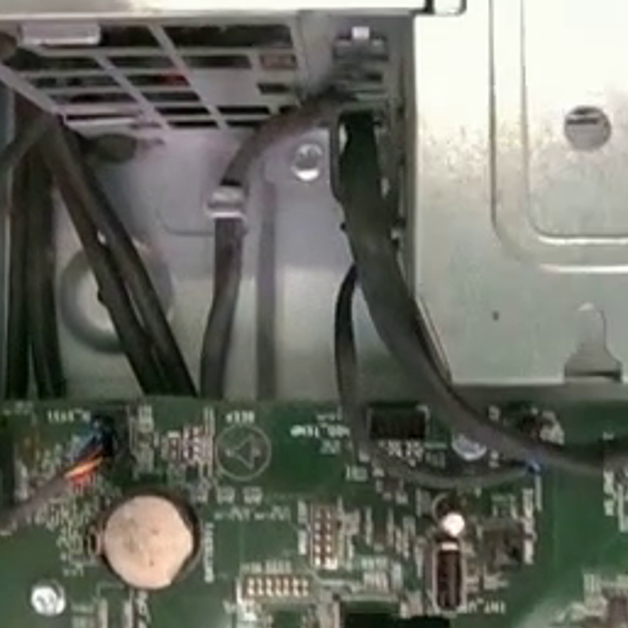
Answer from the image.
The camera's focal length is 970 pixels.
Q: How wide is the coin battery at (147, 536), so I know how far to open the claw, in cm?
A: 2.1 centimeters
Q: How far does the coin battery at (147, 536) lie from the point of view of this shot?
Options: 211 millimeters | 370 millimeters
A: 211 millimeters
